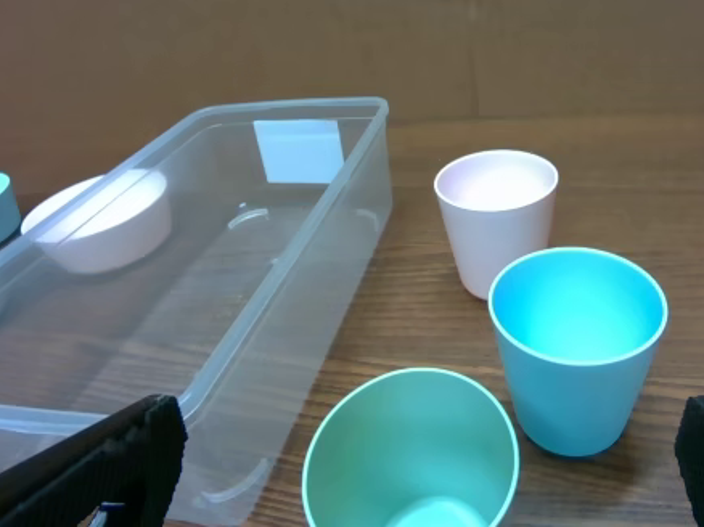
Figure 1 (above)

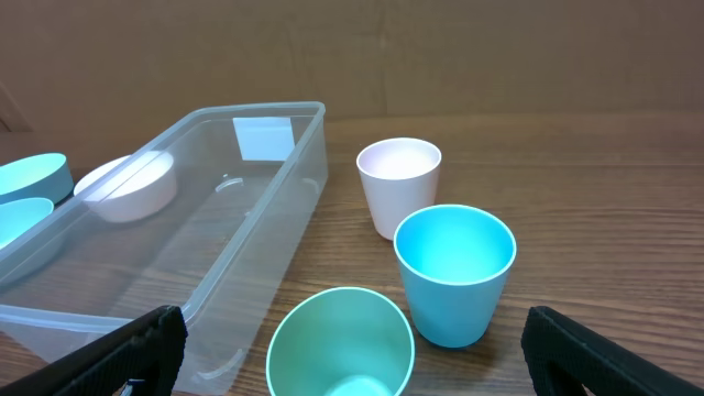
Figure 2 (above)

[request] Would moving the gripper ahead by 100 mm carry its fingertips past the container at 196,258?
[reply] no
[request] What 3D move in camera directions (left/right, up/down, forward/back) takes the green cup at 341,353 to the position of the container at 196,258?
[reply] 158 mm left / 36 mm up / 148 mm forward
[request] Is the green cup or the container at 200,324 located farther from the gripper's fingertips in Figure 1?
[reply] the container
